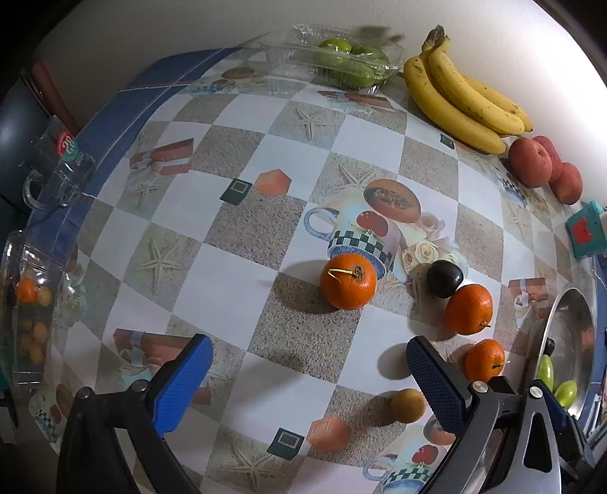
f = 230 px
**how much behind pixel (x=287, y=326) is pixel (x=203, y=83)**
Close to 0.082 meters.

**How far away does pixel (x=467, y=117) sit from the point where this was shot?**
Depth: 0.190 meters.

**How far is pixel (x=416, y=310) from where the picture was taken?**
Close to 0.163 meters.

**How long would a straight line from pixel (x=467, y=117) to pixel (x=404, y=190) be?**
roughly 0.158 meters

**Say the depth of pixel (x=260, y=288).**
It's about 0.164 meters away.

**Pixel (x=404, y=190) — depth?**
Roughly 0.189 meters.

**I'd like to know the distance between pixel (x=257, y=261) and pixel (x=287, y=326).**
It's about 0.052 meters.

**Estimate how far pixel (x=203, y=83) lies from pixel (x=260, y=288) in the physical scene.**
Looks like 0.322 meters.

